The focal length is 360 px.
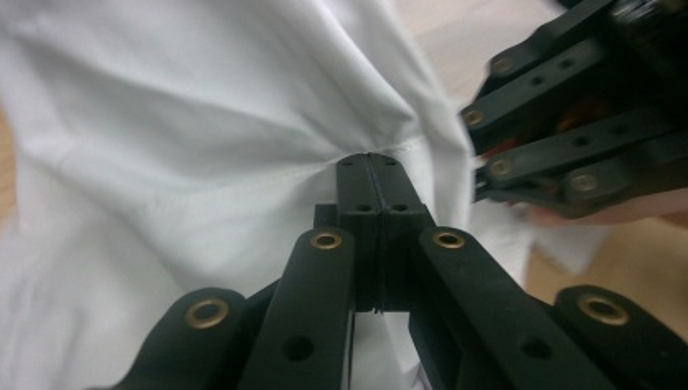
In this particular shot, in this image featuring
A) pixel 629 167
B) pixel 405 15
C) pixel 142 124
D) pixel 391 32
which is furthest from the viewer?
pixel 405 15

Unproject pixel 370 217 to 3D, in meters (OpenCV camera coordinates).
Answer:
(0.006, 0.005, 0.084)

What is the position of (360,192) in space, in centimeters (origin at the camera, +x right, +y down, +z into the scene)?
(0.4, -0.1, 9.4)

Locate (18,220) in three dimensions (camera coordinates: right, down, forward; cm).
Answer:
(-11.6, 0.9, 12.7)

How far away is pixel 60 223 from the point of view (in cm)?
13.3

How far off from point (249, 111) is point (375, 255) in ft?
0.24

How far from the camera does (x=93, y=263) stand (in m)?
0.13

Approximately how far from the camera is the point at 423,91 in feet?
0.38

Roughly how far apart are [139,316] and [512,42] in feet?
1.14

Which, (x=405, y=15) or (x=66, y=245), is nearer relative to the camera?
(x=66, y=245)

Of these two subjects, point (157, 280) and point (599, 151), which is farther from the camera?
point (157, 280)

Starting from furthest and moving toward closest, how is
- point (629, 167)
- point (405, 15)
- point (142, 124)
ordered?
point (405, 15), point (142, 124), point (629, 167)

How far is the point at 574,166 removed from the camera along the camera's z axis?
0.11 m

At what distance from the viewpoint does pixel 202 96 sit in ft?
0.42

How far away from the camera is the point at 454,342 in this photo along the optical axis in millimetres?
63

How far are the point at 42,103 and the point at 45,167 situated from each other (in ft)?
0.08

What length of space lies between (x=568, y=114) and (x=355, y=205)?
0.302 ft

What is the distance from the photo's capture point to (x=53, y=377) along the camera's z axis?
10.8 cm

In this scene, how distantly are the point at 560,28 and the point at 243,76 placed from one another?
0.354 feet

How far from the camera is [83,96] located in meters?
0.14

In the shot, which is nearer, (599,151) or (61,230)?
(599,151)

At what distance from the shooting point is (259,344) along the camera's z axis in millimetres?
52
